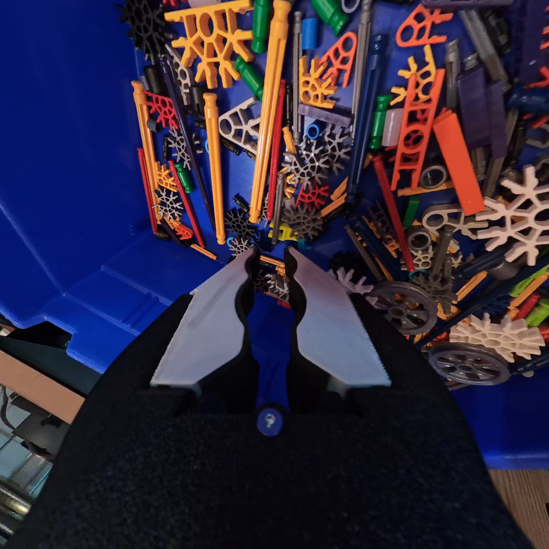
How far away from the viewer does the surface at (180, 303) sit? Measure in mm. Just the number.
90

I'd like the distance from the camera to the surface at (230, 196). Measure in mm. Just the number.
142

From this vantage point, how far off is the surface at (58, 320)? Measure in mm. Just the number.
136

